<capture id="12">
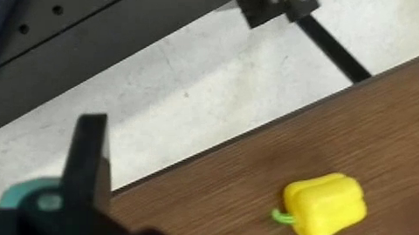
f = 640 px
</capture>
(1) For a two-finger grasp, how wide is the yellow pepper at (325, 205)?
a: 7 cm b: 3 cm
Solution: a
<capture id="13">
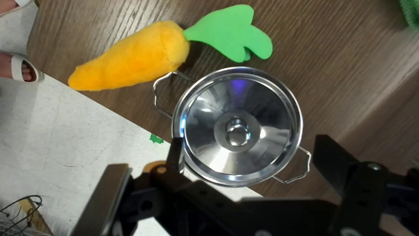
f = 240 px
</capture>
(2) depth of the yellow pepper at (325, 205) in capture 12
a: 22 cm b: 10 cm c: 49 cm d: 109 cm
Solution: c
